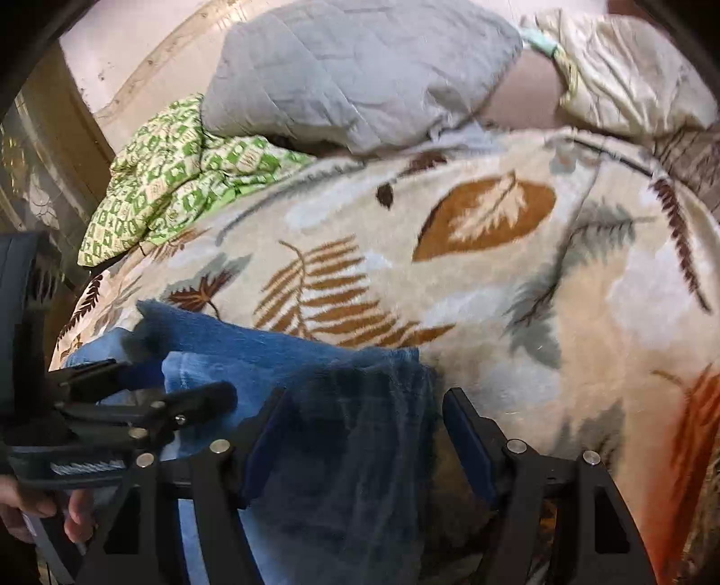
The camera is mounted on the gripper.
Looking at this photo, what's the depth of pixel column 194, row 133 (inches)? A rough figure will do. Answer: ~15 in.
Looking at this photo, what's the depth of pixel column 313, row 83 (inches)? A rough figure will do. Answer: ~11 in.
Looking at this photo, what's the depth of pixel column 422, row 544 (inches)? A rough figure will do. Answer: ~3 in.
